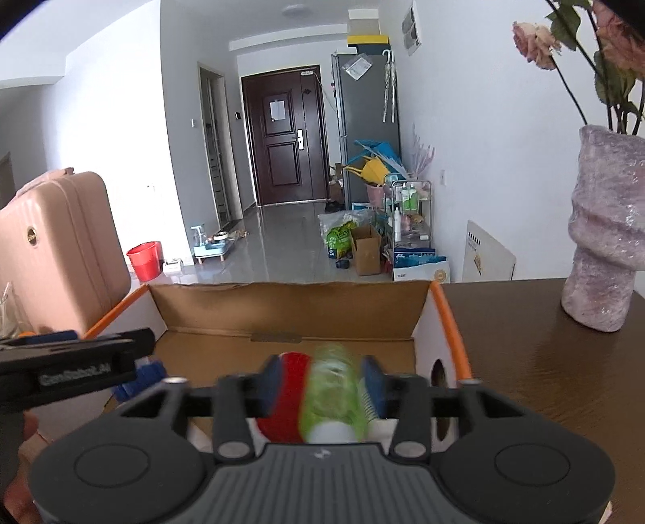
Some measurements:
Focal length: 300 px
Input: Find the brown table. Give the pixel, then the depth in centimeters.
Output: 544,362, 24 cm
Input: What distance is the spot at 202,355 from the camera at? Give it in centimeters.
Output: 30 cm
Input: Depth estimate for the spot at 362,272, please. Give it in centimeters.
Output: 209 cm
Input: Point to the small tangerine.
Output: not in view
